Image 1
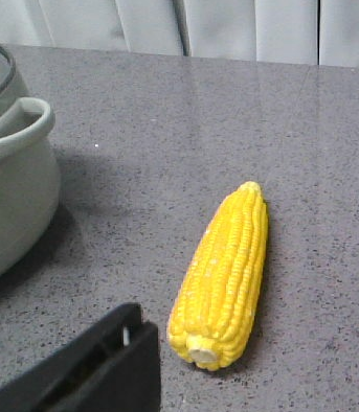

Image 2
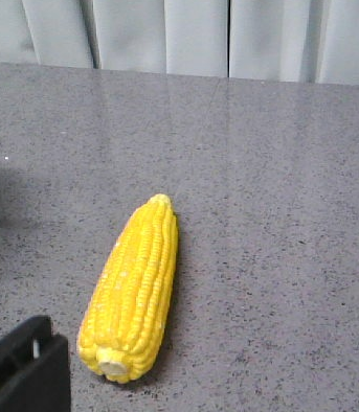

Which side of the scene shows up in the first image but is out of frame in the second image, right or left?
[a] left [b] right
[a] left
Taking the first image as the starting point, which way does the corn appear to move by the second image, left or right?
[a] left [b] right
[a] left
